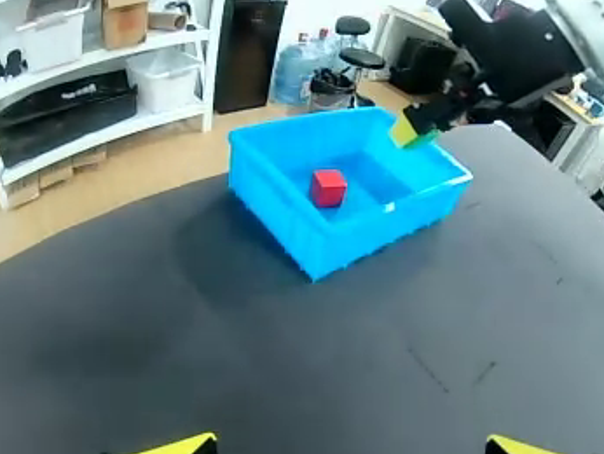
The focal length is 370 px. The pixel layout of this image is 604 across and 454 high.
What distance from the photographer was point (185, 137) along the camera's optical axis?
5.915 feet

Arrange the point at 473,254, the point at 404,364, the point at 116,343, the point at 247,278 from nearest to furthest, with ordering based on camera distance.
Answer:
the point at 116,343, the point at 404,364, the point at 247,278, the point at 473,254

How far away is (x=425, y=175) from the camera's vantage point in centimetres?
44.3

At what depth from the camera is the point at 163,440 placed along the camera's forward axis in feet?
0.687

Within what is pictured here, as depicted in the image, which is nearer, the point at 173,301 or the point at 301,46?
the point at 173,301

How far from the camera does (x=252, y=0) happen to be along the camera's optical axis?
1.620 metres

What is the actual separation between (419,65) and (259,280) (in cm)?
280.9

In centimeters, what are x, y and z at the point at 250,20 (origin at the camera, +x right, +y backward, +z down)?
(-29.5, -169.6, -109.4)

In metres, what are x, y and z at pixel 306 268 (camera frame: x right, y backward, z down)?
(0.004, -0.331, 0.037)

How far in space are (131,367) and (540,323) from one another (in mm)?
411

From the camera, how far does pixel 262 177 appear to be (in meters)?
0.337

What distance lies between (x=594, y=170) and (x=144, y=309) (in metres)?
3.056

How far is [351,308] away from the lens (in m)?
0.316

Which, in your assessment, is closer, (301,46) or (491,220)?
(491,220)

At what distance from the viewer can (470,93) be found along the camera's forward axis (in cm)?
25.6

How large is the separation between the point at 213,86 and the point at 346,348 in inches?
68.57

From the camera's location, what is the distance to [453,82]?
258mm

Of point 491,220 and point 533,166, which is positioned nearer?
point 491,220

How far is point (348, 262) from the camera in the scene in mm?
347

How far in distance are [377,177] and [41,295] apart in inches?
16.10

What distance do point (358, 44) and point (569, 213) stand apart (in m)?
2.227

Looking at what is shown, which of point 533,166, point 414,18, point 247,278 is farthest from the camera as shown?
point 414,18

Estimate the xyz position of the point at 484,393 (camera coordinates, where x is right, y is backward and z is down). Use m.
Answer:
(0.159, -0.268, 0.141)
